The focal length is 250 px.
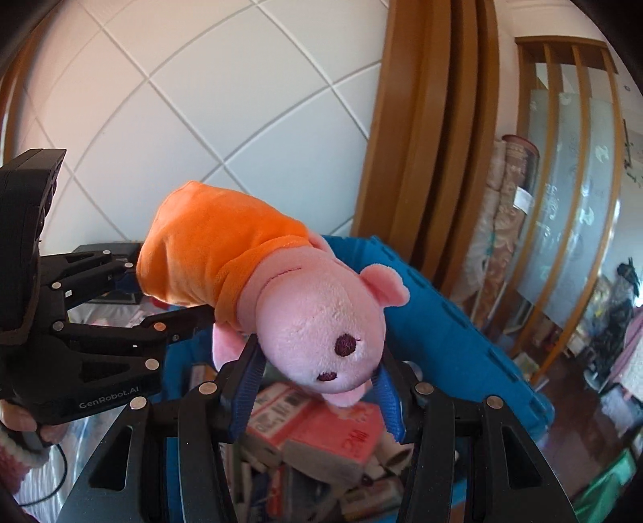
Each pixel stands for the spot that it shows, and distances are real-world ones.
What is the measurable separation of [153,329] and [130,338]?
16 mm

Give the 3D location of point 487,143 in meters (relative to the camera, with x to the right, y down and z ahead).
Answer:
(0.625, -0.481, 0.655)

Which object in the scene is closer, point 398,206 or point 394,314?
point 394,314

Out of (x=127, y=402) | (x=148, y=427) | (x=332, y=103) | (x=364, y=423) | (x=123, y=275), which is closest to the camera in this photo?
(x=148, y=427)

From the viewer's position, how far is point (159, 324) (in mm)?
116

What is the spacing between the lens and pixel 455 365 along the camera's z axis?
0.31 meters

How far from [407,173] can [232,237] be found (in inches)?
28.09

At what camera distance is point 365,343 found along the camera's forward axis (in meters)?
0.09

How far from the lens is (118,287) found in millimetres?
134

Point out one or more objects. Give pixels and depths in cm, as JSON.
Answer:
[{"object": "blue crate", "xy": [442, 334], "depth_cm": 35.0}]

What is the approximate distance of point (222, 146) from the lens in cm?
63.8

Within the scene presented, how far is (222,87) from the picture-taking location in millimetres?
546

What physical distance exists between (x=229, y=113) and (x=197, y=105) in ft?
0.36

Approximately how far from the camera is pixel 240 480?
198 millimetres

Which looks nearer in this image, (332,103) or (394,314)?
(394,314)

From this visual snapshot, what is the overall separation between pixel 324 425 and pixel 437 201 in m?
0.76

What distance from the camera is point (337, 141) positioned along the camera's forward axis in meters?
0.71

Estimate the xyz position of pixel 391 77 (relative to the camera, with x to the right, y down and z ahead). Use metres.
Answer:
(0.222, -0.586, 0.541)
